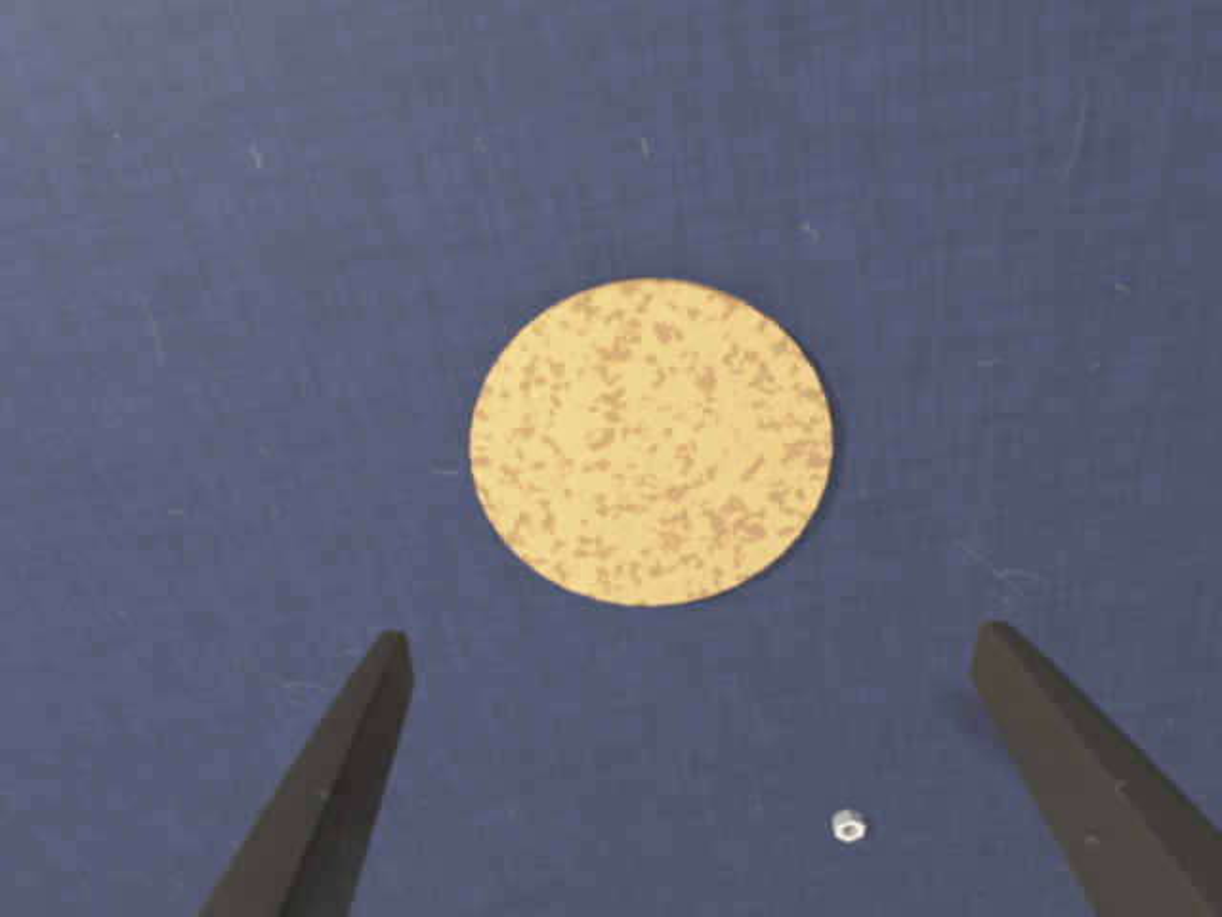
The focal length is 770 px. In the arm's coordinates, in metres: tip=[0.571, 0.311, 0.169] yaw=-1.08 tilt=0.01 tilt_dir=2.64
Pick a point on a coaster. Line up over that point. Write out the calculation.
Coaster: at (650, 442)
Going straight down, the gripper lands at: (659, 391)
Error right in the image ≈ -0.002 m
Error up in the image ≈ -0.015 m
Image right, in the arm's axes = (cos(yaw), sin(yaw)) = (cos(-1.08), sin(-1.08)) = (0.471, -0.882)
Image up, in the arm's axes = (-sin(yaw), cos(yaw)) = (0.882, 0.471)
Move = error right × image right + error up × image up = -0.002 × (0.471, -0.882) + (-0.015) × (0.882, 0.471) = (-0.014, -0.005) m
Goal = tip + move = (0.571, 0.311) + (-0.014, -0.005) = (0.557, 0.306) m
Length of the move = √((-0.014)² + (-0.005)²) = 0.015 m
Lined up to begin with (within 0.02 m)? 0.015 < 0.02, so yes
